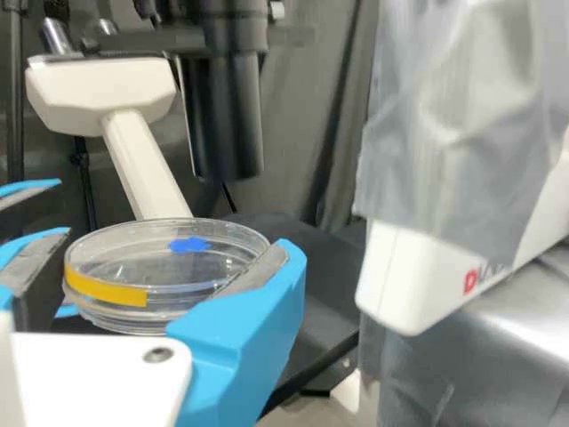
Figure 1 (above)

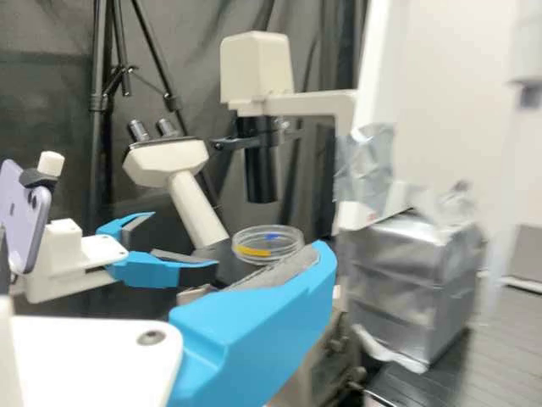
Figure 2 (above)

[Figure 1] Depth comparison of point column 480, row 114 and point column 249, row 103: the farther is point column 249, row 103.
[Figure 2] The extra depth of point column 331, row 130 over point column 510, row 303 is 835 mm.
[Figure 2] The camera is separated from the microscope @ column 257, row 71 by 399 mm.
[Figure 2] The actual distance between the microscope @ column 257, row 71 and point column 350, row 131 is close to 130 mm.
